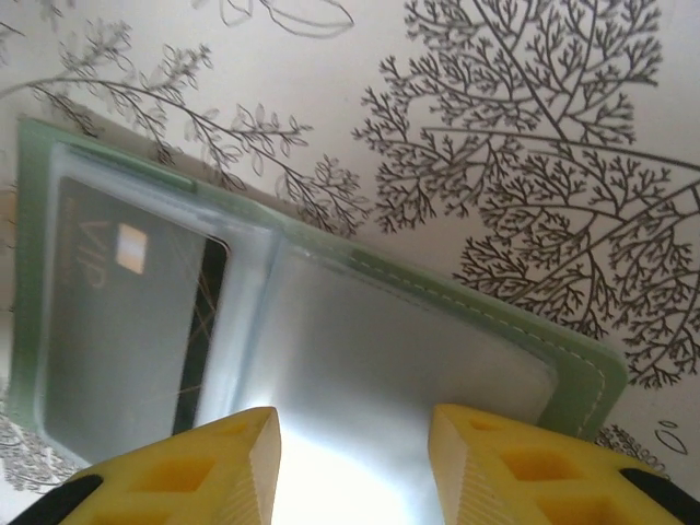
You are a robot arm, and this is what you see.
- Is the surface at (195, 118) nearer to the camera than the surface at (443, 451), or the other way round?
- The surface at (443, 451), I think.
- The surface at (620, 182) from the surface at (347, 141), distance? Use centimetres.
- About 5.3 cm apart.
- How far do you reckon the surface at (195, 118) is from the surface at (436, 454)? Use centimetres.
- roughly 9.7 cm
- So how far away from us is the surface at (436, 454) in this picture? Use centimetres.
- Looks like 9.2 cm.
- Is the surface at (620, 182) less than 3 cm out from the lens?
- No.
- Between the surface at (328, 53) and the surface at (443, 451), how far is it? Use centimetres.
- roughly 8.6 cm
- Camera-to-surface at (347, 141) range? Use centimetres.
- It's roughly 9.3 cm from the lens.
